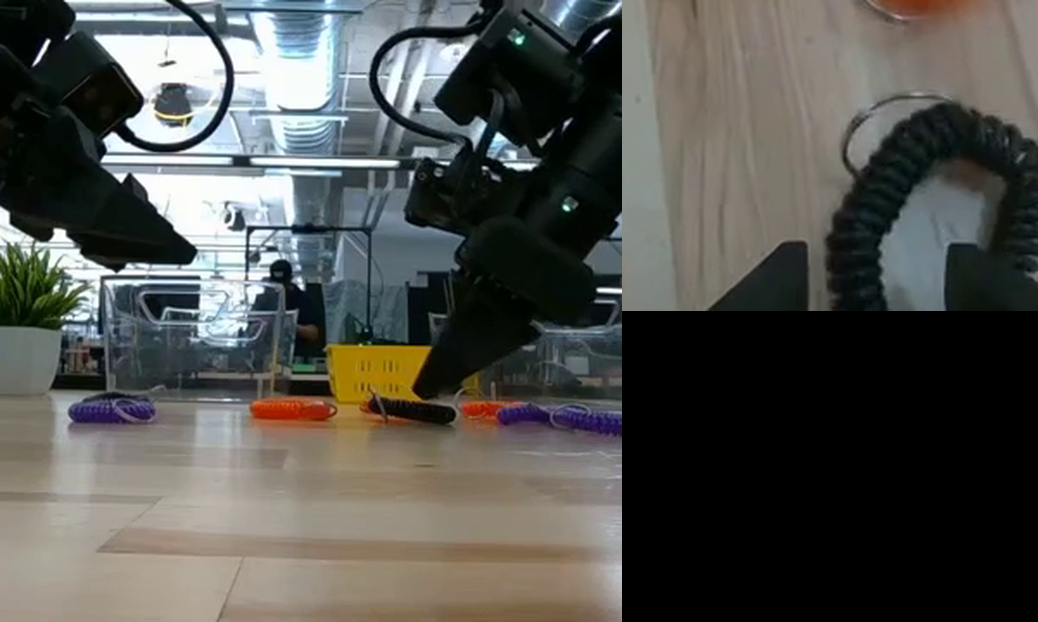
Question: How much distance separates the camera from the spot at pixel (x=666, y=59) (centimetres)? Return JSON.
Answer: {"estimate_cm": 13.7}

Question: Let me know the depth of the spot at pixel (x=821, y=63). Report lengths in centimetres. Return JSON.
Answer: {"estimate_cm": 14.0}

Question: distance from camera to the spot at pixel (x=794, y=72) (centimetres)? Return JSON.
Answer: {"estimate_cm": 13.8}

Question: Give me the direct distance from the spot at pixel (x=739, y=247) to the spot at pixel (x=863, y=86). Report lengths in centimetres. Return JSON.
Answer: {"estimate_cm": 4.1}

